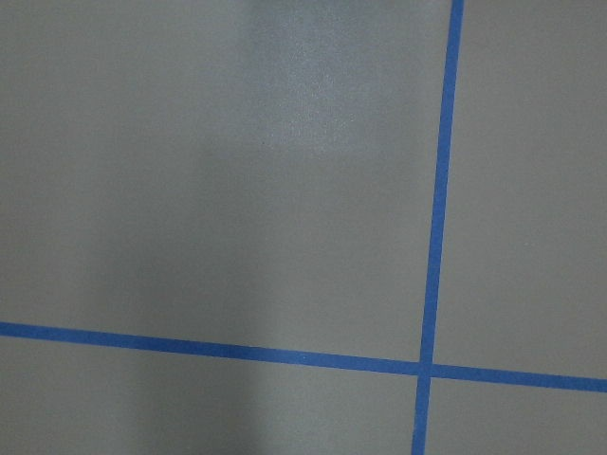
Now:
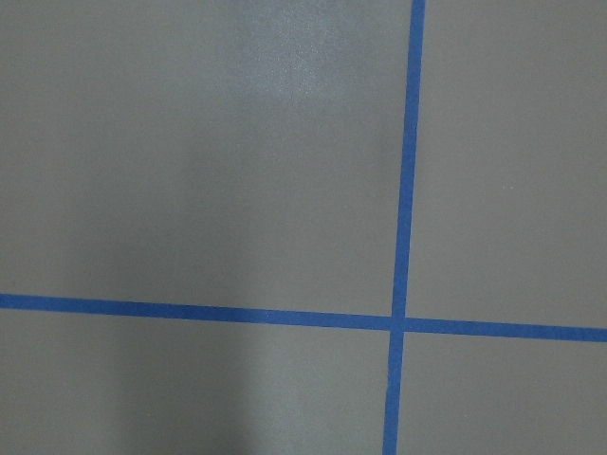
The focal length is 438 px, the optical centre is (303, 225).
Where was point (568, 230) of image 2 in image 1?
[587, 285]
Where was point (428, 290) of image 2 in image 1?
[454, 338]
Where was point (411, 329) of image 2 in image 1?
[437, 375]
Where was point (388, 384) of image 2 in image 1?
[414, 427]
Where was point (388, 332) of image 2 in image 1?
[415, 377]
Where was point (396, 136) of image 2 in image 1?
[427, 193]
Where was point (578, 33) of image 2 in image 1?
[597, 102]
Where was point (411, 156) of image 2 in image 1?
[440, 212]
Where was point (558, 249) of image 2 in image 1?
[577, 303]
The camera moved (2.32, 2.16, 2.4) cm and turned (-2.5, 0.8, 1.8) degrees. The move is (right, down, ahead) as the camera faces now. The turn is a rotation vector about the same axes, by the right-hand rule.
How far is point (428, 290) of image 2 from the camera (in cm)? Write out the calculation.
Match in image 1: (454, 338)
Lens distortion: small
With the camera's turn undone = (454, 338) rotated by (2.5, -0.8, -1.8) degrees = (449, 313)
Shift in y = 313 - 290 = 23 px
Pixels from centre = 313 - 225 = 88 px
Depth = (focal length * move down - pixels from centre * move ahead) / shift = (438 * 2.16 - 88 * 2.4) / 23 = (946.08 - 211.2) / 23 = 734.88 / 23 = 32.0 cm
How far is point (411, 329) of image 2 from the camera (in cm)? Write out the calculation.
Match in image 1: (437, 375)
Lens distortion: small
With the camera's turn undone = (437, 375) rotated by (2.5, -0.8, -1.8) degrees = (433, 349)
Shift in x = 433 - 411 = 22 px
Pixels from centre = 433 - 303 = 130 px
Depth = (focal length * move right - pixels from centre * move ahead) / shift = (438 * 2.32 - 130 * 2.4) / 22 = (1016.16 - 312) / 22 = 704.16 / 22 = 32.0 cm
